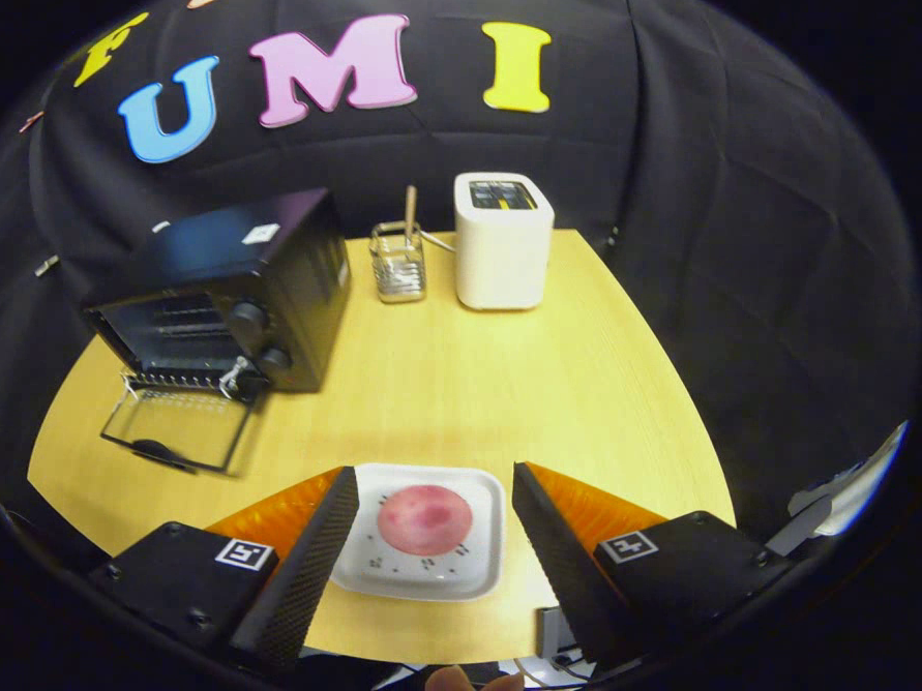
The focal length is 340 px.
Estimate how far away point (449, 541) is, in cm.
23.5
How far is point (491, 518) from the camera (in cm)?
25.2
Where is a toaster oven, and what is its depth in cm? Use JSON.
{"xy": [220, 298], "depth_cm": 26.5}
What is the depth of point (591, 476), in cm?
27.2
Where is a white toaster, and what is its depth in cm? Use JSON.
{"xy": [502, 241], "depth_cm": 38.7}
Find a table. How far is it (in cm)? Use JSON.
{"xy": [448, 381], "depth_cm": 38.5}
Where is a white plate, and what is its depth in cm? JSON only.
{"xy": [479, 567], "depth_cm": 21.5}
